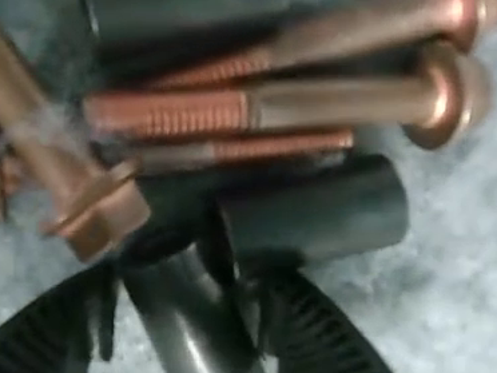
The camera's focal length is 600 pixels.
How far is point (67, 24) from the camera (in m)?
0.106
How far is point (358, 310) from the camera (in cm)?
11.9
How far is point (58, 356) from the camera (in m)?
0.096
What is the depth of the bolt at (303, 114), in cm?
10.3
